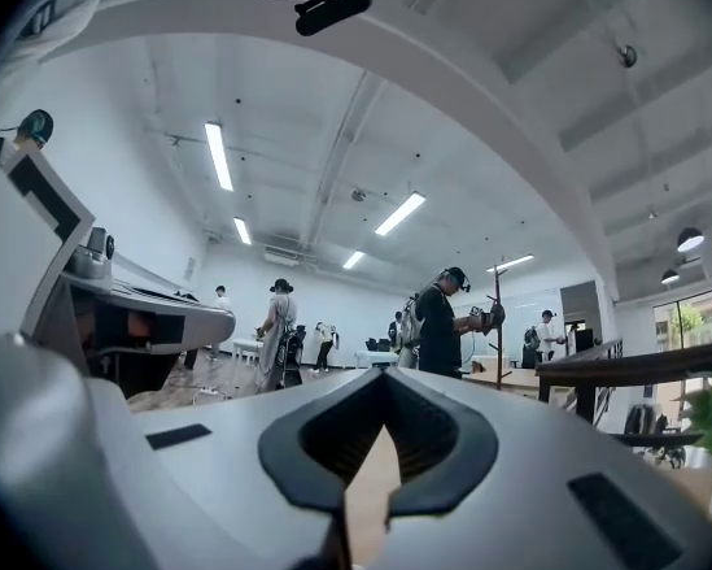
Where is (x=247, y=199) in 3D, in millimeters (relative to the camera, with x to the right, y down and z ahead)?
(-2381, -1785, 3813)

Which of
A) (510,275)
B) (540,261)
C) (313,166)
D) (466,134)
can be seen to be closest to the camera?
(466,134)

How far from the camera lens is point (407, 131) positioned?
217.3cm

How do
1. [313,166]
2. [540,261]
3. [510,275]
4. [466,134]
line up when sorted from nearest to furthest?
[466,134] → [313,166] → [540,261] → [510,275]

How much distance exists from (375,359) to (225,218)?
16.443 feet

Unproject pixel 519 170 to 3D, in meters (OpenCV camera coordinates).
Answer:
(1.060, -0.755, 0.906)

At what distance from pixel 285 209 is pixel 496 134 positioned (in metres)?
4.18

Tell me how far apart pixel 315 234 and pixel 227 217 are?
2359 mm

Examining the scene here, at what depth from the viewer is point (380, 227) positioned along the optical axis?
3.21m

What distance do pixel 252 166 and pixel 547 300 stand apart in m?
7.08

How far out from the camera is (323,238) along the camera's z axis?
18.495 ft

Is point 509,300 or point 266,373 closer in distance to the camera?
point 266,373

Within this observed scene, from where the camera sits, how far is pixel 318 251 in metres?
5.95

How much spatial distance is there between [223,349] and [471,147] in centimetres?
721.8

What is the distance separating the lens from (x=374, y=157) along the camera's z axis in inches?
106.99

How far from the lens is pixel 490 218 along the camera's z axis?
3.57m

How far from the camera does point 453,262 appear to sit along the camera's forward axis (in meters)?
6.10

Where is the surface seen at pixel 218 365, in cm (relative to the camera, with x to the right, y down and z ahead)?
(-308.5, 179.2, 389.3)

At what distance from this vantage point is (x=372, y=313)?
687.8 centimetres

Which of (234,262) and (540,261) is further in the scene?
(234,262)

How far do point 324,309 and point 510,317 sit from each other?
563.4 centimetres

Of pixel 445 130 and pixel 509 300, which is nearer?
pixel 445 130

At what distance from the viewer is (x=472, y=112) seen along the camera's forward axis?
675 millimetres
